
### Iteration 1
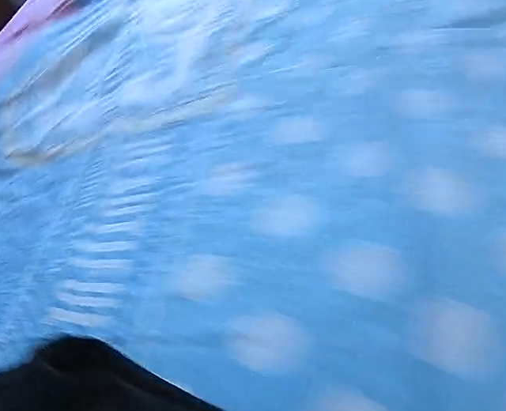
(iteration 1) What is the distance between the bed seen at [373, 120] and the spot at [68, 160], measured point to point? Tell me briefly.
Estimated: 261 millimetres.
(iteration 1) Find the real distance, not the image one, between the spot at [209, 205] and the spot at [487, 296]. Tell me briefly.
Straight line: 169 millimetres.

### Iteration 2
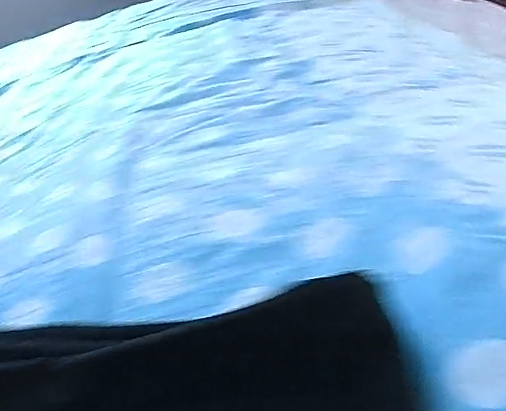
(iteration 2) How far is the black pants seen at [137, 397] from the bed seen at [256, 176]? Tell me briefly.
Straight line: 189 millimetres.
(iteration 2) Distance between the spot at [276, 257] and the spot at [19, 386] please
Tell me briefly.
roughly 142 millimetres
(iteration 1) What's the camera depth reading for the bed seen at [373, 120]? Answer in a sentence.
I'd estimate 283 millimetres.
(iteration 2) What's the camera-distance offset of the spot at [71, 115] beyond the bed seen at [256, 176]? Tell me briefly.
Approximately 208 millimetres.
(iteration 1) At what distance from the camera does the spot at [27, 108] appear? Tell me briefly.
Estimated at 526 millimetres.
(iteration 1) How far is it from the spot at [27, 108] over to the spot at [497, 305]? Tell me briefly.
~524 millimetres
